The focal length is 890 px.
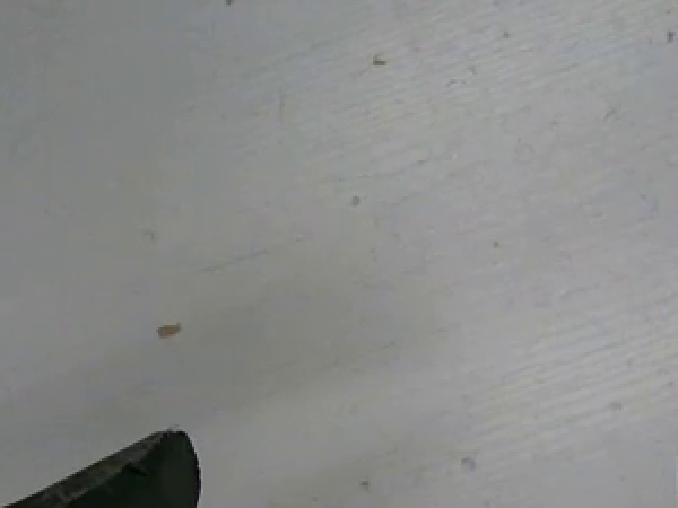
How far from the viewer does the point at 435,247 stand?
286 mm

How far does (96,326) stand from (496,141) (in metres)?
0.138

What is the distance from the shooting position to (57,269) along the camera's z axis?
0.285 metres

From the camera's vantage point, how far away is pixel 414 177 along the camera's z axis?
28.5 centimetres

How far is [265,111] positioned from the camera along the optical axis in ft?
0.931

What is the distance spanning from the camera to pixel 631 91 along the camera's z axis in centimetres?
28.5

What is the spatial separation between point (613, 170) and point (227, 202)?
12.4 cm

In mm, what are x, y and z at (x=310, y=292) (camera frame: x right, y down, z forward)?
(-8, 12, 286)

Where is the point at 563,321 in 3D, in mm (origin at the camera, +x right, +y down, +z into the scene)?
(75, 22, 288)

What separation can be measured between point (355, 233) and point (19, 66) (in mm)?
109

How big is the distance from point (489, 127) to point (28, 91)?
0.454 feet

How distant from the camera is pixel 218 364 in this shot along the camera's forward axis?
11.29 inches

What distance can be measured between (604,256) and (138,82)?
155mm

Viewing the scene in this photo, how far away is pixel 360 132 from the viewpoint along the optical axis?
0.285 m

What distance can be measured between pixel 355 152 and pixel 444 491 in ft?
0.374

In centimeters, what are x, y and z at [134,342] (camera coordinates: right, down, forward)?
(-6.3, 2.8, 28.6)

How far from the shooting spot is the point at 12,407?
28.6 centimetres

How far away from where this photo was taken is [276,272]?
286 mm
